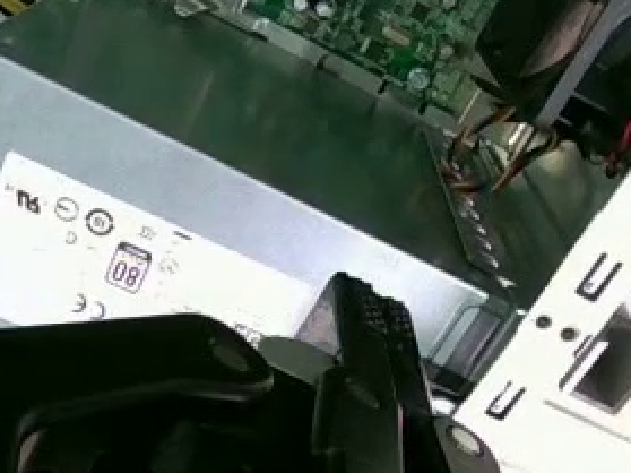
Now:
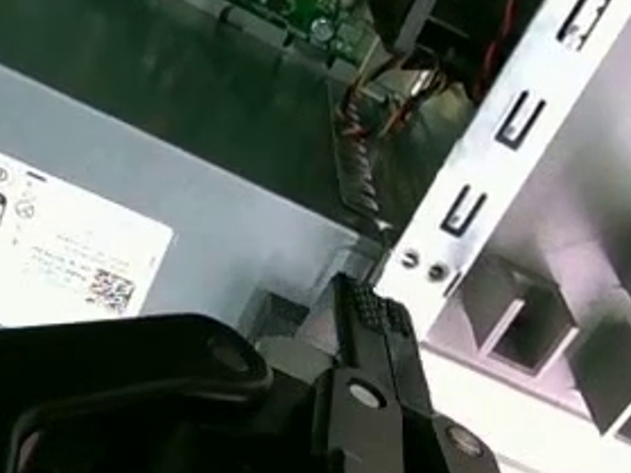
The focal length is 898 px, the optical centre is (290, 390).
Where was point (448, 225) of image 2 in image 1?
[583, 290]
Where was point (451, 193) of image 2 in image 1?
[588, 260]
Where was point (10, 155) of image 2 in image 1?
[159, 215]
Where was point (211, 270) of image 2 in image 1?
hidden
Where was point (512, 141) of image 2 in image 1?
out of view
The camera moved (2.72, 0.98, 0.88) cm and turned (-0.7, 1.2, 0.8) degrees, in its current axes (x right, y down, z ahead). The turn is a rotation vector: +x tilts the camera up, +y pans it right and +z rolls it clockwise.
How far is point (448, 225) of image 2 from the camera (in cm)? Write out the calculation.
Same point in image 1: (583, 290)
Lens distortion: small
With the camera's turn undone = (583, 290) rotated by (0.7, -1.2, -0.8) degrees = (561, 276)
Shift in x = 561 − 448 = 113 px
Pixels from centre = 561 − 290 = 271 px
Depth = (focal length × move right − pixels from centre × move ahead) / shift = (898 × 2.72 − 271 × 0.88) / 113 = (2442.56 − 238.48) / 113 = 2204.08 / 113 = 19.5 cm
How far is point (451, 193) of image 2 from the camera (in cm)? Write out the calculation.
Same point in image 1: (588, 260)
Lens distortion: small
With the camera's turn undone = (588, 260) rotated by (0.7, -1.2, -0.8) degrees = (566, 246)
Shift in x = 566 − 451 = 115 px
Pixels from centre = 566 − 290 = 276 px
Depth = (focal length × move right − pixels from centre × move ahead) / shift = (898 × 2.72 − 276 × 0.88) / 115 = (2442.56 − 242.88) / 115 = 2199.68 / 115 = 19.1 cm
